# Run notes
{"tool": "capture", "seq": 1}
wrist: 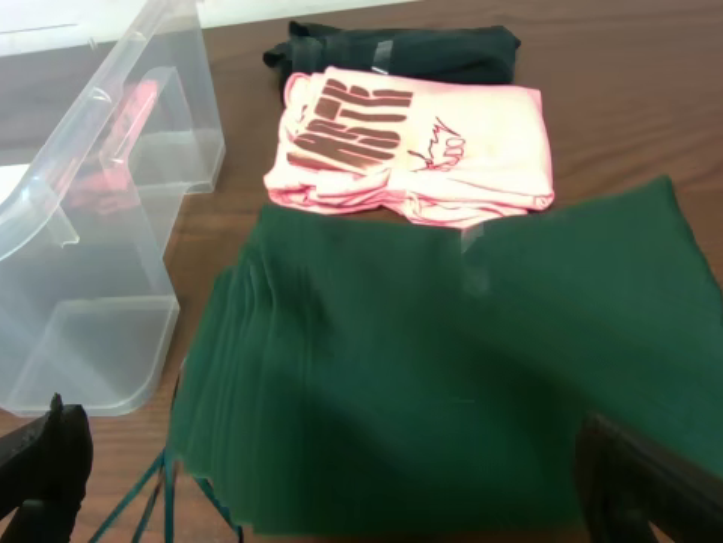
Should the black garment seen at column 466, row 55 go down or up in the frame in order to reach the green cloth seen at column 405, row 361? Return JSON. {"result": "down"}
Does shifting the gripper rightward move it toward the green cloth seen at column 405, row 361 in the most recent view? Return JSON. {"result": true}
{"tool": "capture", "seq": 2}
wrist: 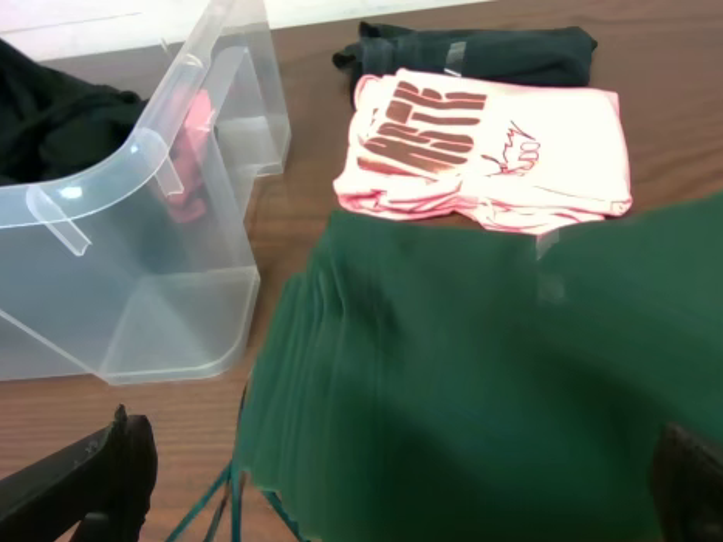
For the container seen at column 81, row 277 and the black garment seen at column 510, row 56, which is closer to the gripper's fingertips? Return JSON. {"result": "container"}
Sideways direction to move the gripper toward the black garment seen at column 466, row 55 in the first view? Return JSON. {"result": "right"}
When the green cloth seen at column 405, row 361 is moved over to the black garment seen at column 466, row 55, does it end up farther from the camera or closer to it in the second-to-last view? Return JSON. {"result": "farther"}
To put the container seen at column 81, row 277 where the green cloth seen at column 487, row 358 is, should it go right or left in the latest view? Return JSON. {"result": "right"}
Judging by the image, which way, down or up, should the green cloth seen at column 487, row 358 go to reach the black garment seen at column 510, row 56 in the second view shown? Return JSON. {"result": "up"}
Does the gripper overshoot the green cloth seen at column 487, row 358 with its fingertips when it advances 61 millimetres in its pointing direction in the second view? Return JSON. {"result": false}
